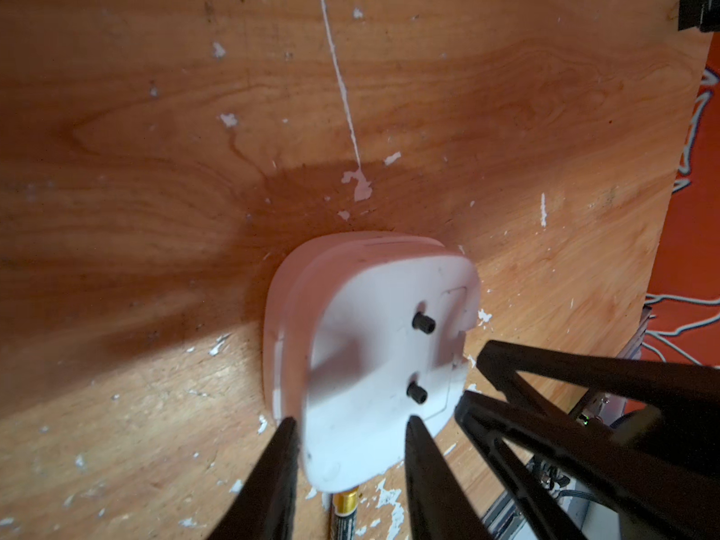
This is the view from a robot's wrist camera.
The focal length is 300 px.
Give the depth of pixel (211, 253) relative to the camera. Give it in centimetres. 10.2 centimetres or so.
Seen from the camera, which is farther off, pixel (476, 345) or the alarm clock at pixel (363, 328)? Pixel (476, 345).
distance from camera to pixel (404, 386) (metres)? Roughly 0.122 metres from the viewpoint.
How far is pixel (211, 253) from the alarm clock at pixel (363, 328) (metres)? 0.057 metres
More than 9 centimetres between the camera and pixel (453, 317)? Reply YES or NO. YES
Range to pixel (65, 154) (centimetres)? Depth: 7.5 centimetres.
